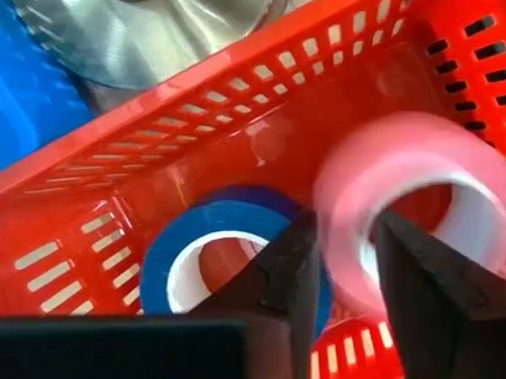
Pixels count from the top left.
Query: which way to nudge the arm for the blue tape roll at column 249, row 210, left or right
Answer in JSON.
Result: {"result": "left"}
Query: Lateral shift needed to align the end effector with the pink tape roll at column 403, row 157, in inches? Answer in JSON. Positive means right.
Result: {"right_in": 0.6}
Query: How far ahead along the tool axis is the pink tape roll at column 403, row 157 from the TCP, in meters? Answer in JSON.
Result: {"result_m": 0.011}
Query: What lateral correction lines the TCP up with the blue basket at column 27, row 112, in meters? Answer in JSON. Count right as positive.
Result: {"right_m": -0.079}
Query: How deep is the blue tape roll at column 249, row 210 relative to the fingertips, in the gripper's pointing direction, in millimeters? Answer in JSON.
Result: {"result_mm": 15}
